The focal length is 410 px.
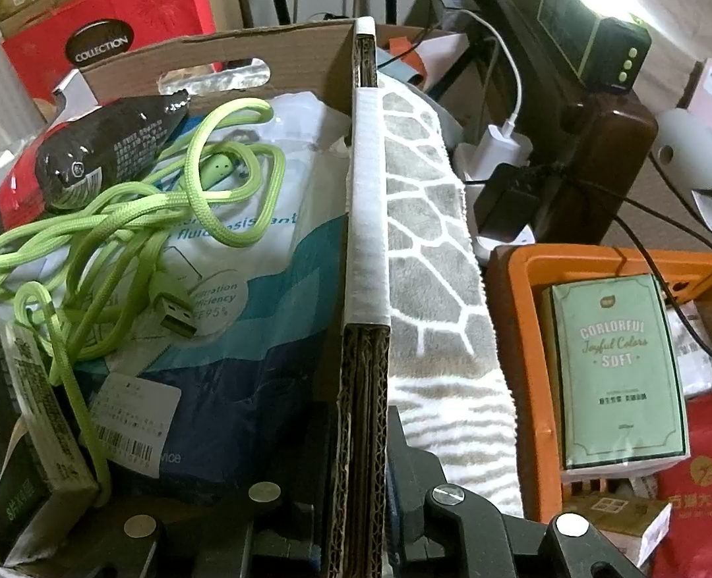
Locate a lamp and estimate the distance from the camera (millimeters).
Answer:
(597, 31), 245 millimeters

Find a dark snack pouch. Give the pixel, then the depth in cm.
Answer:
(109, 150), 13.7 cm

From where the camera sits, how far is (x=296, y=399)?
109mm

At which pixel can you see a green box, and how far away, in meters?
[617,374], 0.196 meters

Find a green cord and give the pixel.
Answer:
[116,229]

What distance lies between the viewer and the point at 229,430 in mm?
104

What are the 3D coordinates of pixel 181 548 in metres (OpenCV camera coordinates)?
(-0.033, 0.049, 0.060)

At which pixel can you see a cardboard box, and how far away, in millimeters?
[363, 242], 91 millimeters

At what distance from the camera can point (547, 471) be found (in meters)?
0.179

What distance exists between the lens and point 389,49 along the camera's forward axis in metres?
0.564

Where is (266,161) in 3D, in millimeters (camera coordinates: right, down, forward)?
(-38, -55, 165)

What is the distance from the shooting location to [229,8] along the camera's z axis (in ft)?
2.056

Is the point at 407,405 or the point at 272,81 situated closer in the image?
the point at 407,405

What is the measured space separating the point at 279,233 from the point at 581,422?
18.6cm

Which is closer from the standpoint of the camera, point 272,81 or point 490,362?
point 490,362

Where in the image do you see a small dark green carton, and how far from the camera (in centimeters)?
[17, 453], 7.8 centimeters

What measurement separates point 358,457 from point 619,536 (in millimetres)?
191

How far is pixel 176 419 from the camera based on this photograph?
0.106m

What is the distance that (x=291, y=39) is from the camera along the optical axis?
17.9cm

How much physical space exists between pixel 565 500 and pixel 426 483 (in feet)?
0.676

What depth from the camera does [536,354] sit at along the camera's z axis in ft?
0.694

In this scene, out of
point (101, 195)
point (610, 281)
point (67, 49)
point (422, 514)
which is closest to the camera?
point (422, 514)

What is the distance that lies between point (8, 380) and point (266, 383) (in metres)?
0.085
